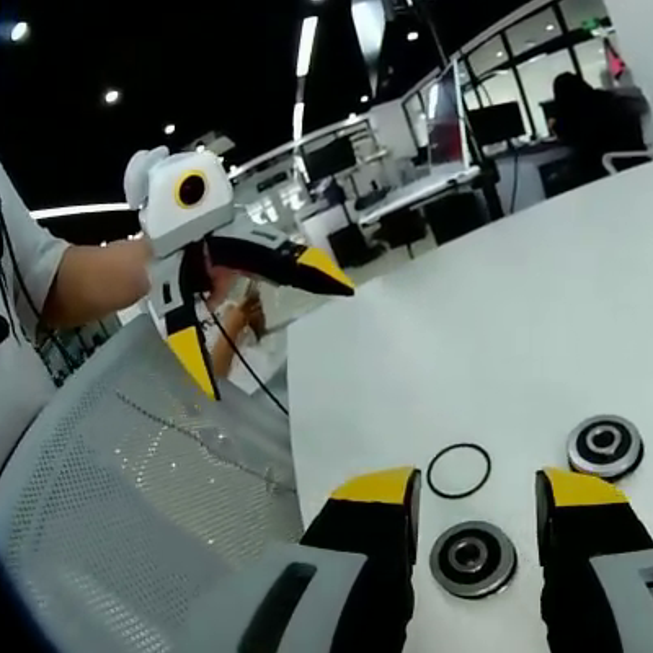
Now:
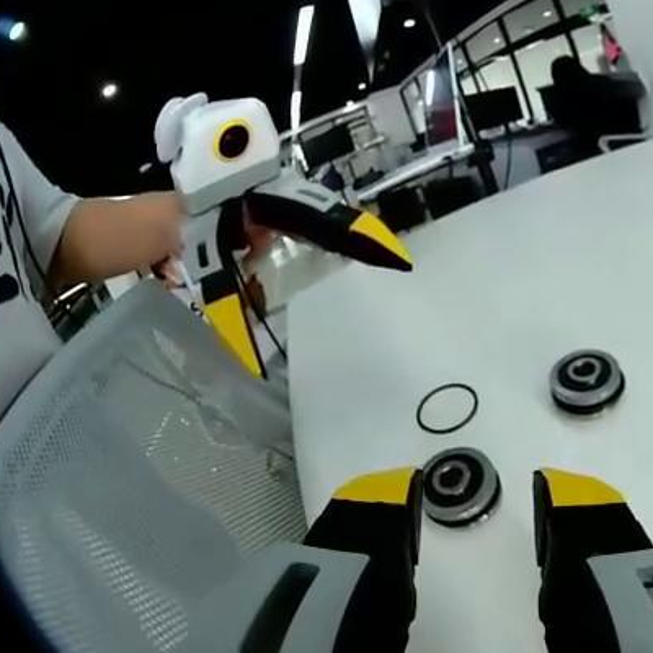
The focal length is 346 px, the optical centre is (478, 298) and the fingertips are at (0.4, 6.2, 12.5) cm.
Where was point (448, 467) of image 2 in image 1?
[463, 543]
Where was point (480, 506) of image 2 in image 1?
[497, 582]
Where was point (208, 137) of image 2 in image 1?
[169, 187]
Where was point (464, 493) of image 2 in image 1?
[481, 571]
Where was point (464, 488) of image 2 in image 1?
[481, 566]
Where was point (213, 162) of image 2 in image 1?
[174, 209]
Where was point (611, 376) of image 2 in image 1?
[631, 445]
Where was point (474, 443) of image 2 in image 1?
[489, 513]
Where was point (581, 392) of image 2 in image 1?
[601, 464]
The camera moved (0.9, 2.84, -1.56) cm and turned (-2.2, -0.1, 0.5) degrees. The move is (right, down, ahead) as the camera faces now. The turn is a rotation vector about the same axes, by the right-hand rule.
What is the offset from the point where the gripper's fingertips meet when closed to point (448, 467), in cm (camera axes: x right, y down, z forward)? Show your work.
In image 1: (463, 543)
Lens distortion: too large to triangulate
Depth by eye ≈ 15.5 cm
Right of the camera ≈ -1.5 cm
Down from the camera ≈ 8.3 cm
From the fingertips = (right, down, depth) − fingertips = (-1.5, 8.3, 15.5) − (0.4, 6.2, 12.5) = (-1.9, 2.1, 3.0) cm
Would the fingertips close on that exact spot? no
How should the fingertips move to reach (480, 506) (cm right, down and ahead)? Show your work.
In image 1: (497, 582)
Lens distortion: too large to triangulate
Depth by eye ≈ 13.6 cm
Right of the camera ≈ 0.1 cm
Down from the camera ≈ 9.4 cm
From the fingertips = (right, down, depth) − fingertips = (0.1, 9.4, 13.6) − (0.4, 6.2, 12.5) = (-0.3, 3.2, 1.1) cm
Would the fingertips close on that exact spot? no
